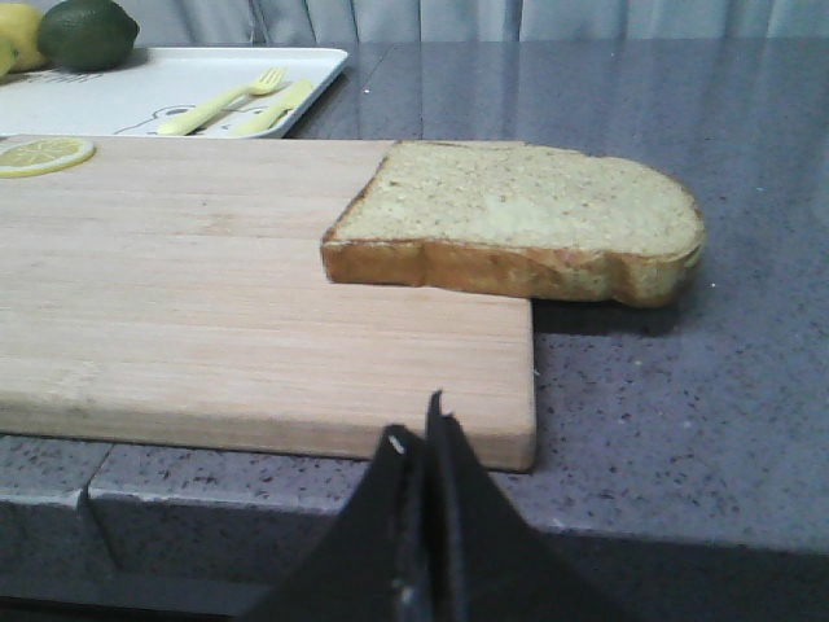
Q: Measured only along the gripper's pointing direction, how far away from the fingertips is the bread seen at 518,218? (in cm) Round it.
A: 15 centimeters
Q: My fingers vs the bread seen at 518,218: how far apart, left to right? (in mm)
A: right: 39 millimeters
